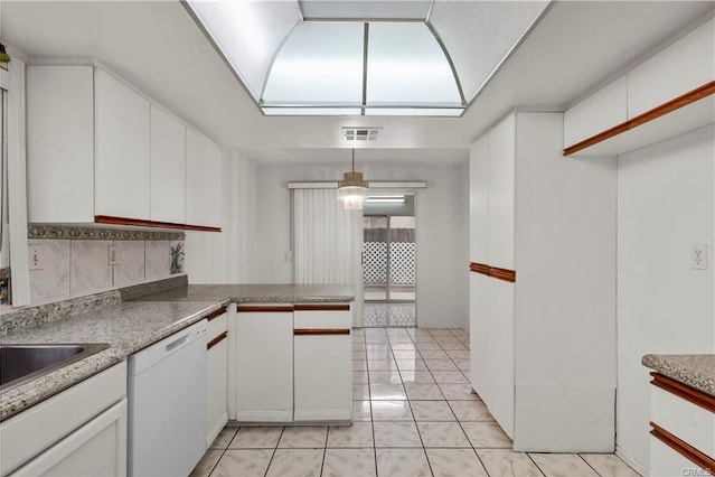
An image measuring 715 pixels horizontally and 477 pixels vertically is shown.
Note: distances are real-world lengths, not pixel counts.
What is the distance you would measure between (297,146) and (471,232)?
5.82 feet

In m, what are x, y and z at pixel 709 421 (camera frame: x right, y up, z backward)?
(1.04, -0.54, -1.05)

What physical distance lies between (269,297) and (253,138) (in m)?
1.41

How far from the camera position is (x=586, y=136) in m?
2.08

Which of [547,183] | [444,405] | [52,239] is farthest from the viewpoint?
[444,405]

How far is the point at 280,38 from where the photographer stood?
6.25 ft

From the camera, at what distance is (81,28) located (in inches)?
57.2

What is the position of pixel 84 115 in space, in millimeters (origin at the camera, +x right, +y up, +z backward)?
(-1265, 568, -1653)

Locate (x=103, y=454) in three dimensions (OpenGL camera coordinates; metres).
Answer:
(-0.93, -0.79, -1.30)

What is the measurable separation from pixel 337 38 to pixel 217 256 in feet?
9.15

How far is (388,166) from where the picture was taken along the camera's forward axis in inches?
211

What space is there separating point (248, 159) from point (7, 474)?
4.42m

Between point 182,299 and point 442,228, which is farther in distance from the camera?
point 442,228

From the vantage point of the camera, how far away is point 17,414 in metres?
0.96

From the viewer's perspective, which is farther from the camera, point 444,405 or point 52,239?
point 444,405

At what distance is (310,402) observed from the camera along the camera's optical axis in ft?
8.43

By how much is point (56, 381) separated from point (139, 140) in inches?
52.9

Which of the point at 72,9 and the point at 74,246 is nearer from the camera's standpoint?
the point at 72,9

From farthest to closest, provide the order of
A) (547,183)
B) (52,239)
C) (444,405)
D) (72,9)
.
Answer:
(444,405) > (547,183) > (52,239) > (72,9)

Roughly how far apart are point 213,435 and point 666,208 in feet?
9.70

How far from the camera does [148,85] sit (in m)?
2.00

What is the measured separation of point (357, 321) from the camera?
5.46 metres

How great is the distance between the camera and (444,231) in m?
5.43
